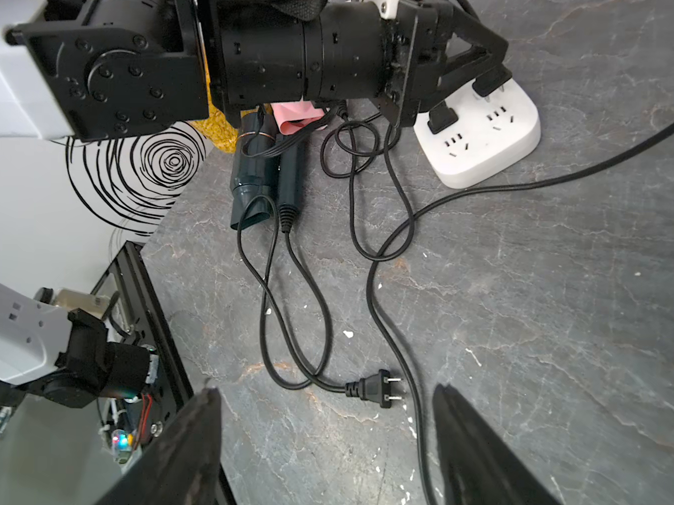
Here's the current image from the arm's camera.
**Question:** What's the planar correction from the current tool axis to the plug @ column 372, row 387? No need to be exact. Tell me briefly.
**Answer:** You'd move 4 cm right and 16 cm down.

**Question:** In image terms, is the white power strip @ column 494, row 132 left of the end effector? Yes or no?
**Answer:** no

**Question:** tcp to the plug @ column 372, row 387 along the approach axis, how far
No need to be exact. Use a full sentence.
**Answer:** In the gripper's forward direction, the gap from the tips to the plug @ column 372, row 387 measures 13 cm.

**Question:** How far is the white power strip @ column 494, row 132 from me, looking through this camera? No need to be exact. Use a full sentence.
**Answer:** The range from the camera to the white power strip @ column 494, row 132 is 30 cm.

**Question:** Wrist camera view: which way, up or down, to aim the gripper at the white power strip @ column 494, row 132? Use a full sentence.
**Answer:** As shown by the wrist cam, the gripper reaches the white power strip @ column 494, row 132 in aim by moving up.

